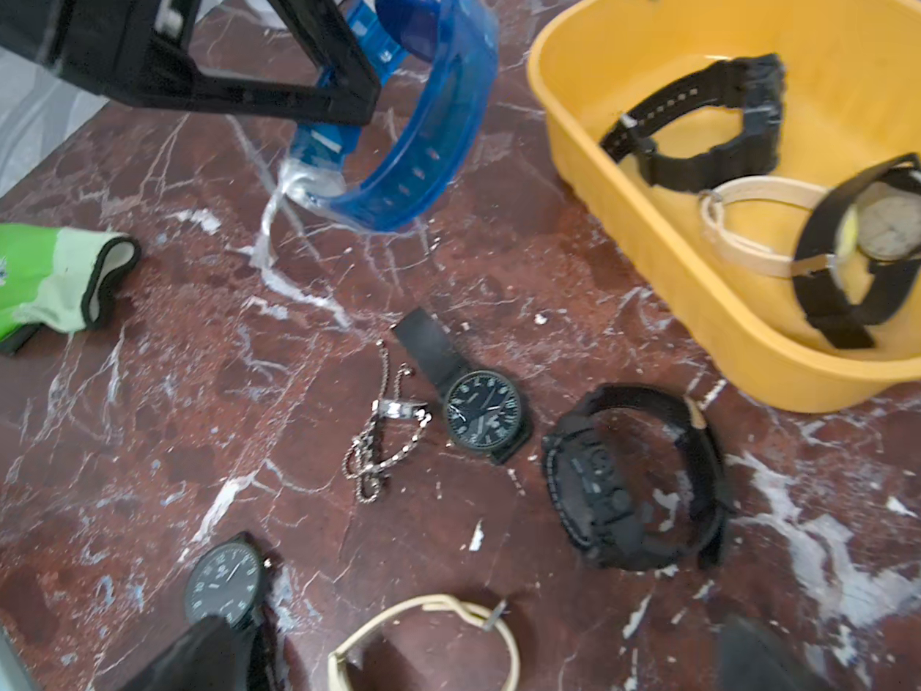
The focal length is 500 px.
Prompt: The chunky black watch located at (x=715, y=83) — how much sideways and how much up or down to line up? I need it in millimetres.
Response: right: 140 mm, up: 92 mm

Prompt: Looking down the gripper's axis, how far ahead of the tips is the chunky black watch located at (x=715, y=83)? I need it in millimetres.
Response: 266 mm

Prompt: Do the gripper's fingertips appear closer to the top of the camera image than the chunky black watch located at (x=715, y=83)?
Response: no

